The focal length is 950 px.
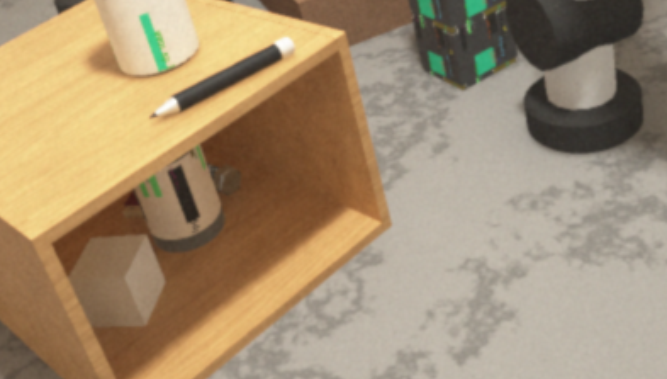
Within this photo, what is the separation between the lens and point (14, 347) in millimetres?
793

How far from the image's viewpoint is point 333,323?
734 mm

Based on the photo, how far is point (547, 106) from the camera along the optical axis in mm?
844

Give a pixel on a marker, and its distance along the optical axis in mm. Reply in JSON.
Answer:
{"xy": [226, 77], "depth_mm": 668}

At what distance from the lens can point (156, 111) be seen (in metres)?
0.653

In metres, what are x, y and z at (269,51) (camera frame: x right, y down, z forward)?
(-0.047, -0.100, 0.682)

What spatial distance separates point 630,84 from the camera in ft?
2.766

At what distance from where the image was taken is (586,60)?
800mm

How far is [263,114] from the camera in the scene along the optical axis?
0.848 meters

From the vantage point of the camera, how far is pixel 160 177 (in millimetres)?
784
